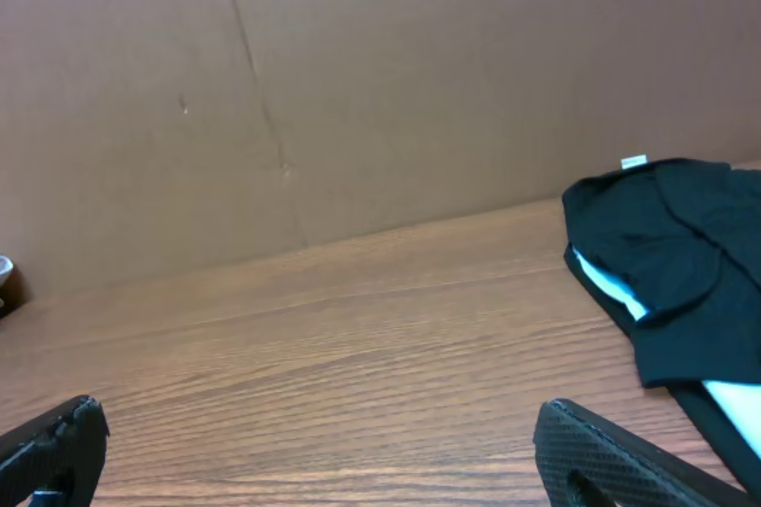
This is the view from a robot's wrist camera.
Which way is the black garment at (x=672, y=220) from the fingertips, left or right, and how far in mm? Answer in JSON. Use signs: + is left. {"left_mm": -303}
Range to the black garment at (x=672, y=220) in mm? Answer in JSON. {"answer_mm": 395}
